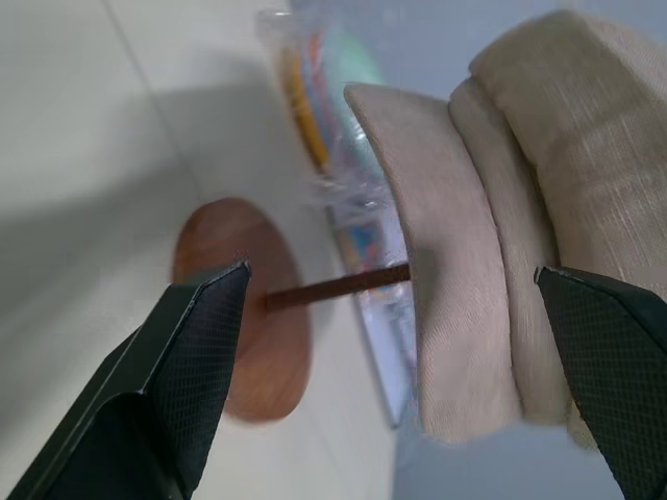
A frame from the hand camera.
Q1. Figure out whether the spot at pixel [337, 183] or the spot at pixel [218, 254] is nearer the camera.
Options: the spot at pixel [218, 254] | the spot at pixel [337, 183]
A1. the spot at pixel [218, 254]

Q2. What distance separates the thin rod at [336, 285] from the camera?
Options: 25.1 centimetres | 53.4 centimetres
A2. 25.1 centimetres

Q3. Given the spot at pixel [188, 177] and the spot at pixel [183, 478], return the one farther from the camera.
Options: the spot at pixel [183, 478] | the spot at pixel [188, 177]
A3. the spot at pixel [188, 177]

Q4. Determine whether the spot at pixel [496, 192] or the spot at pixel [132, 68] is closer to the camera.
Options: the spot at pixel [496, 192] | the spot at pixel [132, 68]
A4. the spot at pixel [496, 192]

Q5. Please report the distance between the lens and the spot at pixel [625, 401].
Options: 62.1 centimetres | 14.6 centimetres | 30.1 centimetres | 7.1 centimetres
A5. 7.1 centimetres

